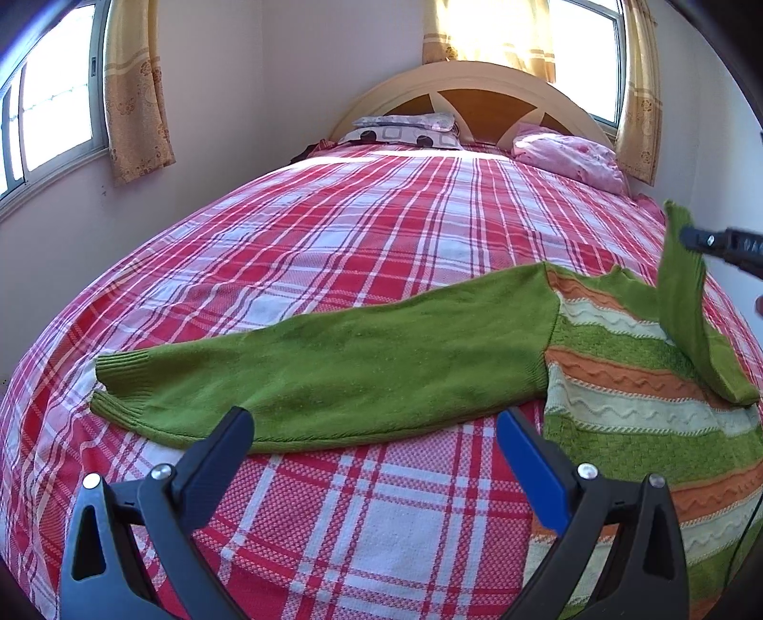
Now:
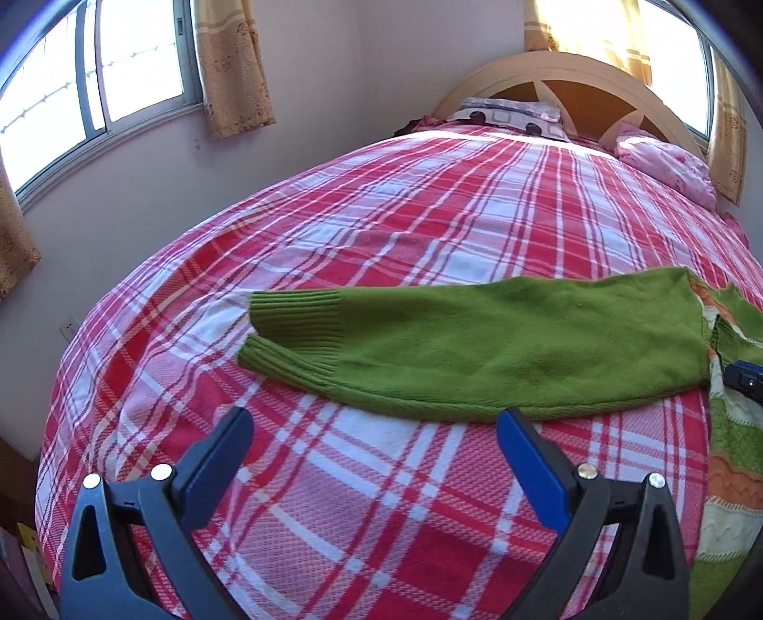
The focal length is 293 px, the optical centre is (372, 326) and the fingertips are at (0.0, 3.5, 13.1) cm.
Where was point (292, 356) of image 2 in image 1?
[119, 404]
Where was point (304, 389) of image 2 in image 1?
[126, 428]
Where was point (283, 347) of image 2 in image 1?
[115, 398]
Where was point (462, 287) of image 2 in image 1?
[245, 333]
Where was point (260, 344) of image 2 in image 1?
[101, 396]
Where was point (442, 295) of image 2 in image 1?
[223, 345]
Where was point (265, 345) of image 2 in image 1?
[104, 397]
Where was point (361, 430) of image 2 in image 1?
[154, 458]
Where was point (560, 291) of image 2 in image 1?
[341, 322]
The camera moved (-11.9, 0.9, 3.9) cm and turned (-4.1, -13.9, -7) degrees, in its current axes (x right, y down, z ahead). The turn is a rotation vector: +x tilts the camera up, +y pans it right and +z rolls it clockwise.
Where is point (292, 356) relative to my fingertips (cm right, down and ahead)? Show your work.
Same point in image 1: (119, 404)
Lens distortion: too large to triangulate
Estimated depth ≈ 18.0 cm
Right of the camera ≈ -5.1 cm
Down from the camera ≈ 1.9 cm
Offset = (right, down, depth) − fingertips = (-5.1, 1.9, 18.0) − (0.0, 3.5, 13.1) = (-5.1, -1.6, 4.9) cm
Between the fingers? no
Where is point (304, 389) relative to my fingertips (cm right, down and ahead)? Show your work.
Same point in image 1: (126, 428)
Lens distortion: too large to triangulate
Estimated depth ≈ 17.3 cm
Right of the camera ≈ -4.2 cm
Down from the camera ≈ 3.8 cm
Offset = (right, down, depth) − fingertips = (-4.2, 3.8, 17.3) − (0.0, 3.5, 13.1) = (-4.2, 0.3, 4.2) cm
Between the fingers? no
